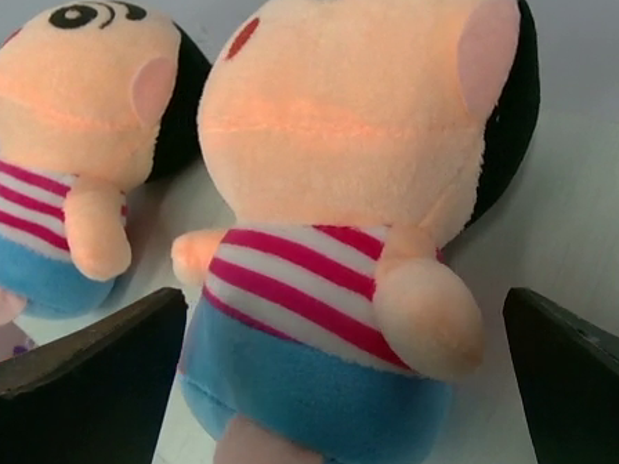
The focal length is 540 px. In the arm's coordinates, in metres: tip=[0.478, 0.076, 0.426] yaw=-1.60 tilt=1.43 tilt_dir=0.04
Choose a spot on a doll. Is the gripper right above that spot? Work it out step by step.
Doll: at (91, 89)
Spot straight below the gripper: (344, 297)
Error right in the picture ≈ -0.115 m
Error up in the picture ≈ 0.113 m
Picture right, in the arm's axes = (cos(yaw), sin(yaw)) = (cos(-1.60), sin(-1.60)) = (-0.029, -1.000)
Picture up, in the arm's axes = (-sin(yaw), cos(yaw)) = (1.000, -0.029)
Move = error right · picture right + error up · picture up = -0.115 · (-0.029, -1.000) + 0.113 · (1.000, -0.029) = (0.116, 0.112) m
New position = tip + move = (0.478, 0.076) + (0.116, 0.112) = (0.594, 0.188) m
Length of the move = √(0.116² + 0.112²) = 0.161 m
Lined up (within 0.02 m)? 0.161 ≥ 0.02, so no
